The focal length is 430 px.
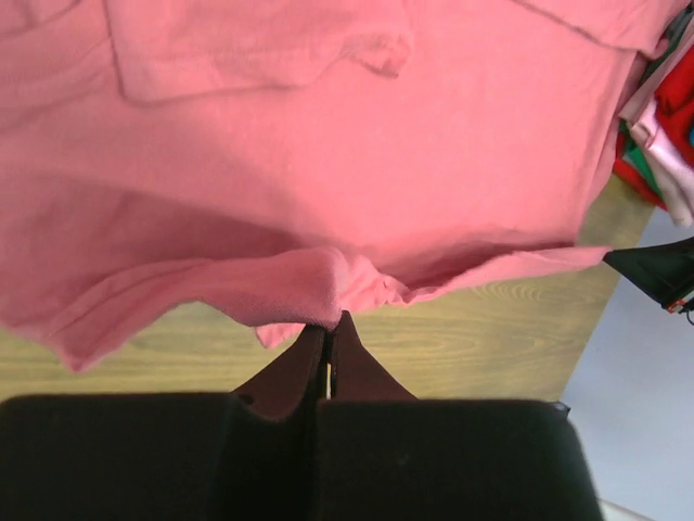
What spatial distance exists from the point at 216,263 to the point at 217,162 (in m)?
0.063

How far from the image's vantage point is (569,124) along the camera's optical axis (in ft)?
1.480

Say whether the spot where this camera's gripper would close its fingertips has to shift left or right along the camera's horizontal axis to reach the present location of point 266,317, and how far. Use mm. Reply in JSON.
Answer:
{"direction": "left", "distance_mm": 23}

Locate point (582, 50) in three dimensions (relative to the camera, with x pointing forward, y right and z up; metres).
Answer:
(0.418, 0.232, 0.214)

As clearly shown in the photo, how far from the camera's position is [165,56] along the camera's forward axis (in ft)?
0.726

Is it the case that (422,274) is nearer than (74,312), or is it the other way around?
(74,312)

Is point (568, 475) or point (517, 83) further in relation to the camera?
point (517, 83)

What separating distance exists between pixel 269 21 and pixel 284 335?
0.210m

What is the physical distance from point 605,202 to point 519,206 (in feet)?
0.689

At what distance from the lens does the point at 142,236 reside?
247mm

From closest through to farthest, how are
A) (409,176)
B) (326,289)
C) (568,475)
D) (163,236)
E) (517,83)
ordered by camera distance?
(568,475), (326,289), (163,236), (409,176), (517,83)

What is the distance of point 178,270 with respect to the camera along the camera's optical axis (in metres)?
0.258

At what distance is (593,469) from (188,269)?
2.691 feet

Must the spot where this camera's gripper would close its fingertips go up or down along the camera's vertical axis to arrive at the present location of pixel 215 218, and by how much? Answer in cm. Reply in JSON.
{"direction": "up", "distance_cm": 4.9}

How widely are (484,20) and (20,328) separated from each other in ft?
1.245

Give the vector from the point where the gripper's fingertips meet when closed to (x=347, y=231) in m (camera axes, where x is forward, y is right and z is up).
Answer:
(0.186, 0.005, 0.045)

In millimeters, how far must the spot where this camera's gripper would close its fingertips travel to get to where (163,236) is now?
153

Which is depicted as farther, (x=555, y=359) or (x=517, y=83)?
(x=555, y=359)

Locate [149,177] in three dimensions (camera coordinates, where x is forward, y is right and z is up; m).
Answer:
(0.239, -0.114, 0.050)

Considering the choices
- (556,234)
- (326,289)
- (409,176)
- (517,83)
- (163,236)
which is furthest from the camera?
(556,234)

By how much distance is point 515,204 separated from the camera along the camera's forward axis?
0.449m

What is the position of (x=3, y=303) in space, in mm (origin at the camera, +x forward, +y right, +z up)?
(221, -182, -20)

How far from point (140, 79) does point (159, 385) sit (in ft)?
0.641

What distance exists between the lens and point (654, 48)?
1.526ft

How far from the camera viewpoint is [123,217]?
0.237 meters

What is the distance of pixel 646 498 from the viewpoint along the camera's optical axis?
69.3 centimetres

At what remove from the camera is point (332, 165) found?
304 millimetres
